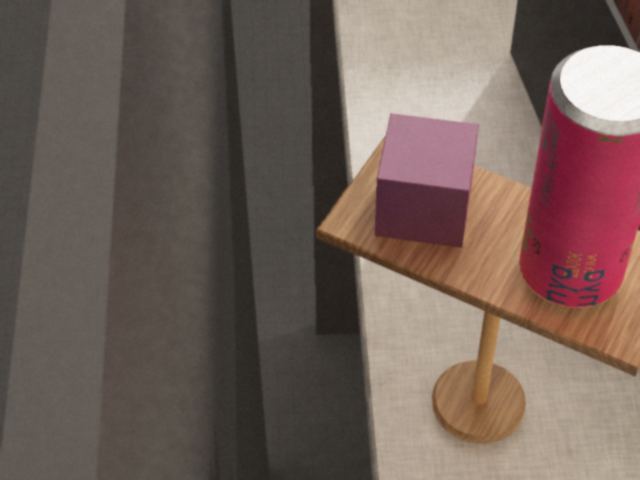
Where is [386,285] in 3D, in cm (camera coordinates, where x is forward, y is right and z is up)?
(87.4, 4.4, -3.0)

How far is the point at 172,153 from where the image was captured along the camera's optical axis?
48.9 centimetres

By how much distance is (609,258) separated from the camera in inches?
24.77

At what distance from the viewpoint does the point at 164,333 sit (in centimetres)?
42.7

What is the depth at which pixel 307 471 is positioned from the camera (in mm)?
1826

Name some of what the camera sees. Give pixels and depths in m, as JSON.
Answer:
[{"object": "block", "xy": [425, 180], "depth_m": 0.655}]

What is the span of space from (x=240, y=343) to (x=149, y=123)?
2.122 feet

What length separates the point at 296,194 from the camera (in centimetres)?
213.6

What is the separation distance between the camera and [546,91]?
93.5 centimetres

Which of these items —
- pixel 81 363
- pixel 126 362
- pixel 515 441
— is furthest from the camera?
pixel 515 441

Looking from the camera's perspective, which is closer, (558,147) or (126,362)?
(126,362)

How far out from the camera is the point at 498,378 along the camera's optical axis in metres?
0.819

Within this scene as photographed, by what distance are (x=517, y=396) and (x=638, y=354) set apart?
0.569 ft

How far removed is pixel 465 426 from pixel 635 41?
27.1 centimetres

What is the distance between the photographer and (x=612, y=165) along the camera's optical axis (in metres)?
0.575

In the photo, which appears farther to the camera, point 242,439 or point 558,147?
point 242,439

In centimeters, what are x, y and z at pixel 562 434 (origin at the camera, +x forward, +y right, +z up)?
(80.3, 14.6, -11.7)

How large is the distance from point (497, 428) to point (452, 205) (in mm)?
192
